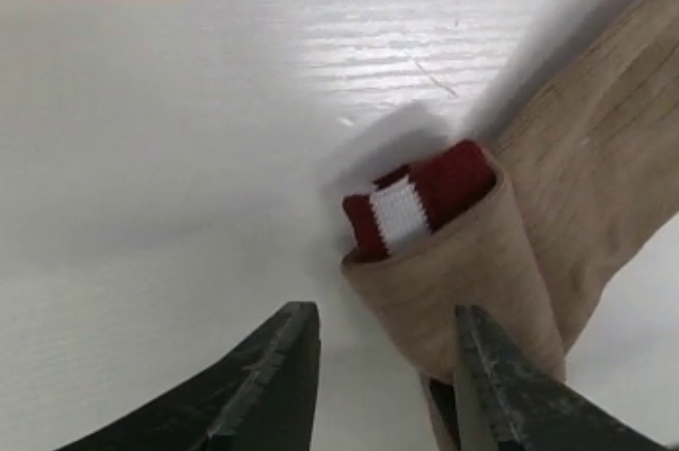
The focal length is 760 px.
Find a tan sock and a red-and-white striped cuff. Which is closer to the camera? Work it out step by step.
Tan sock: at (623, 137), depth ≈ 20.5 cm
Red-and-white striped cuff: at (411, 203), depth ≈ 17.6 cm
Compare the depths: 17.6 < 20.5
Closer: red-and-white striped cuff
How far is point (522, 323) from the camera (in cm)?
19.0
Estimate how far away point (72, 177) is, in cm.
15.1
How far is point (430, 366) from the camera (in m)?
0.195
